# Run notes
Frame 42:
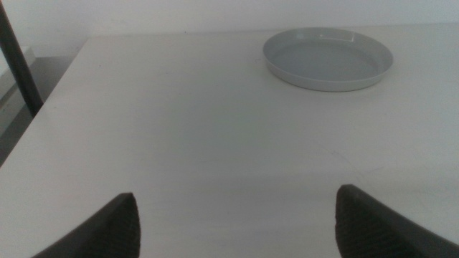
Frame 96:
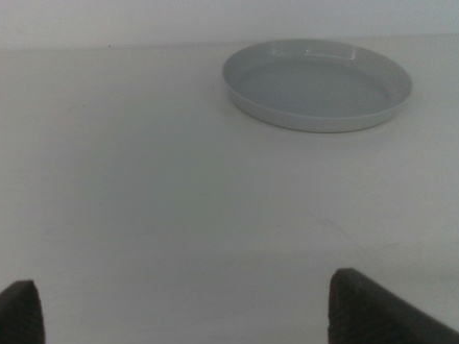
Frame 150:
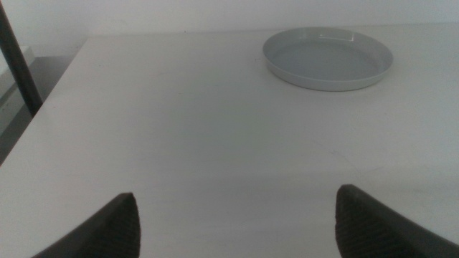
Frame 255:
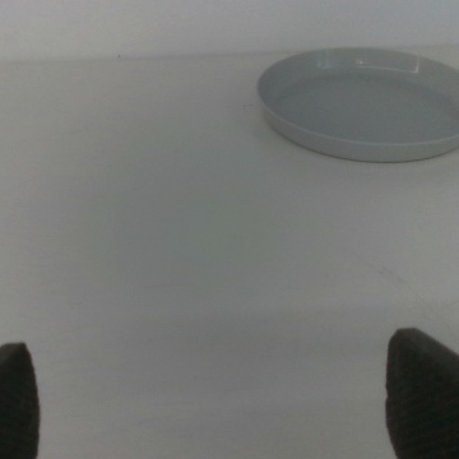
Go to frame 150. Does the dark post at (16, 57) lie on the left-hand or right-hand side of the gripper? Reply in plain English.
Looks like left.
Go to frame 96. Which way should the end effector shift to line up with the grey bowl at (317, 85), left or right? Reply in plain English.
Right, that's it.
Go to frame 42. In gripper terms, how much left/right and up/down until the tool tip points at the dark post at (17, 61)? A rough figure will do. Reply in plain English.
Approximately 0.24 m left and 0.01 m up.
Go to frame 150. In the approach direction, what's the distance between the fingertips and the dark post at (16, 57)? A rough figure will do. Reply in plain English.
0.27 m.
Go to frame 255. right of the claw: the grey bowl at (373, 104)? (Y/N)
Y
